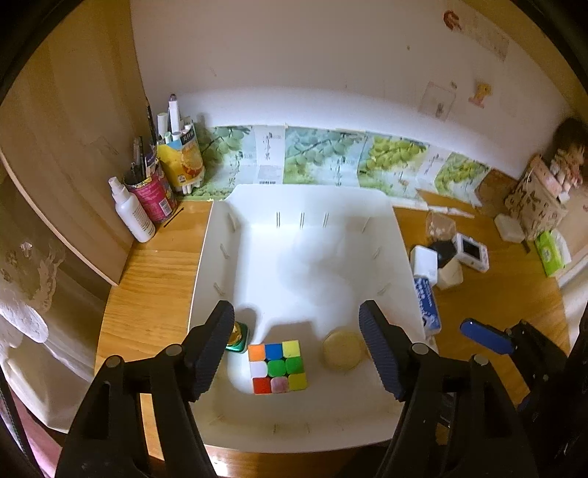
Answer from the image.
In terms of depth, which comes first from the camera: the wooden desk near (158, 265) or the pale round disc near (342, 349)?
pale round disc
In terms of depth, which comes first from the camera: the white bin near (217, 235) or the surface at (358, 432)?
surface at (358, 432)
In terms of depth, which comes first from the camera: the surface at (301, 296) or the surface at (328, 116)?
surface at (301, 296)
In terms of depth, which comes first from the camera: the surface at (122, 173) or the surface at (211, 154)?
surface at (122, 173)
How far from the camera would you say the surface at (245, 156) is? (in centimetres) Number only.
43.5
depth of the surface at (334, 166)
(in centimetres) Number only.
45.3
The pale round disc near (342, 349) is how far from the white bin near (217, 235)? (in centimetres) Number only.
21.3
